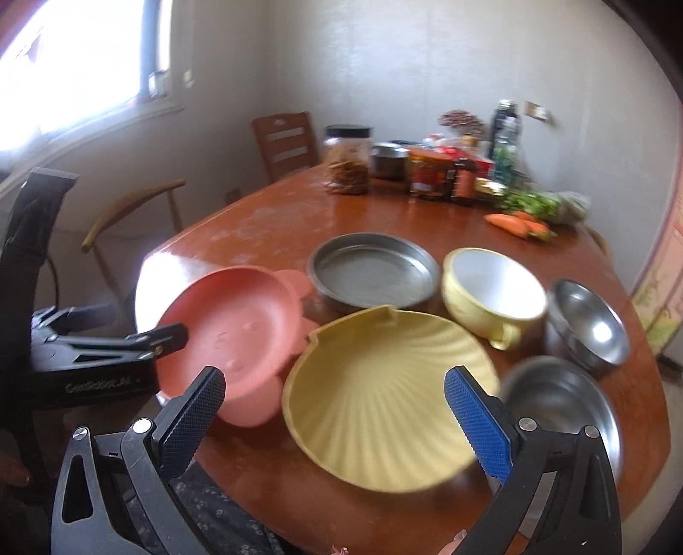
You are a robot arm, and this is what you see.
Checking: how far is pixel 437,506 from my camera right now, in meters?
Answer:
It's about 0.118 m away.
how far is it pixel 185,135 to the yellow shell plate at pixel 384,384
I need it in meters.
Answer:
About 1.214 m.
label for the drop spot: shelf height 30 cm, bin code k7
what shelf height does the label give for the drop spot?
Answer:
the label gives a shelf height of 30 cm.
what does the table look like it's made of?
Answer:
glossy, varnished wood
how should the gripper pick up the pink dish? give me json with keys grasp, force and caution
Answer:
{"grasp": "pinch the rim from above", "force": "gentle", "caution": "keep it level and avoid bumping the dishes next to it"}
What's nearer the camera in this picture, pixel 405,134 or the yellow shell plate at pixel 384,384?
Answer:
The nearer one is the yellow shell plate at pixel 384,384.
Distance of pixel 185,135 from the lens, in meters?
Answer:
Looks like 0.855 m.
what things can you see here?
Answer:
there's a table with several bowls and dishes, a big two-handled or cup-like yellow bowl, some jars and bottles, carrots, greens and a couple of chairs by a window.
